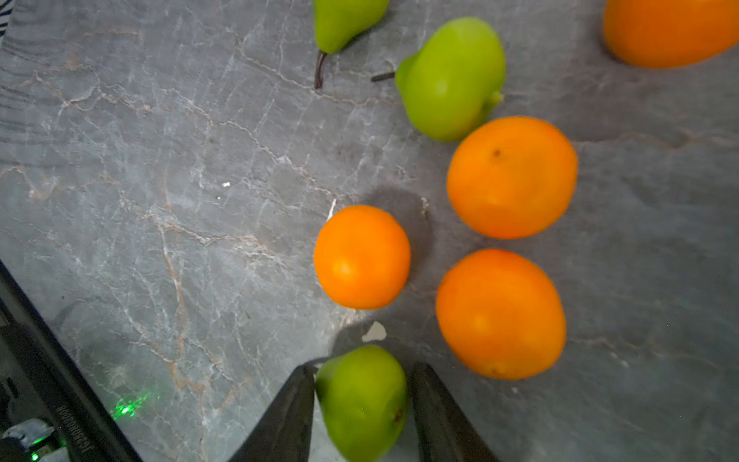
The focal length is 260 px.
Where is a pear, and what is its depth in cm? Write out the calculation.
Pixel: (361, 404)
Edge pixels: (323, 416), (408, 393)
Span in the image = √((408 − 323)² + (416 − 393)²) = 88 px
Actual span ≈ 2.8 cm
Depth = focal length × actual span / span in the image = 260 × 2.8 / 88 = 8.3 cm
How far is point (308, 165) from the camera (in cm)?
11.6
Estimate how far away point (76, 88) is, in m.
0.174
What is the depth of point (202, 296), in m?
0.132
